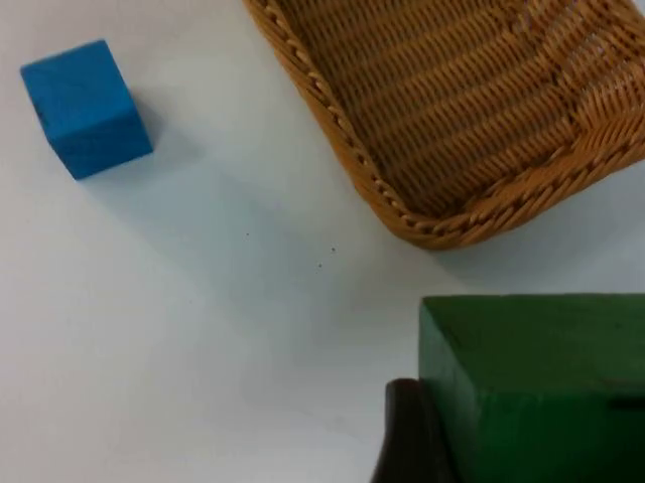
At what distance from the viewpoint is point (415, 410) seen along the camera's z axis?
10.1 centimetres

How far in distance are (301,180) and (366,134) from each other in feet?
0.161

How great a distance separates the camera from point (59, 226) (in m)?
0.357

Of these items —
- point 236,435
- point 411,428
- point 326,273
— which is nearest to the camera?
point 411,428

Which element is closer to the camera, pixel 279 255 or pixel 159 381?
pixel 159 381

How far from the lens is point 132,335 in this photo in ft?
1.115

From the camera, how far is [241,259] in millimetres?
358

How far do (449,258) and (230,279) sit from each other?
130 mm

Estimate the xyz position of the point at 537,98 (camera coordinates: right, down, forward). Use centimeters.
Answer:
(13.6, -10.2, 39.0)

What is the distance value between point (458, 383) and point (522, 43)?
1.210ft

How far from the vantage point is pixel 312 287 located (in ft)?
1.165

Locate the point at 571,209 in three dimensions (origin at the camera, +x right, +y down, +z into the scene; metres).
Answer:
(0.155, -0.031, 0.382)

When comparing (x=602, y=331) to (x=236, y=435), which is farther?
(x=236, y=435)

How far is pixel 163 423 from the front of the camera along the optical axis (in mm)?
326

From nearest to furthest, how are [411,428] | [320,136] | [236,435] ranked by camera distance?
[411,428]
[236,435]
[320,136]

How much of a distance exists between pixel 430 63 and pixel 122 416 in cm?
28.1

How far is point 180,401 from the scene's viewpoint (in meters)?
0.330

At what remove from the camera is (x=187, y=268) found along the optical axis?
354mm

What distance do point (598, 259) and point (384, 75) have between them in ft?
0.568

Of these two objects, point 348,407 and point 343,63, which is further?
point 343,63

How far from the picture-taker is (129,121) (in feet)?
1.100

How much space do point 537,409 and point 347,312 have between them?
27.4 centimetres

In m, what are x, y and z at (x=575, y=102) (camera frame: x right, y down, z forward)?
(0.160, -0.099, 0.390)
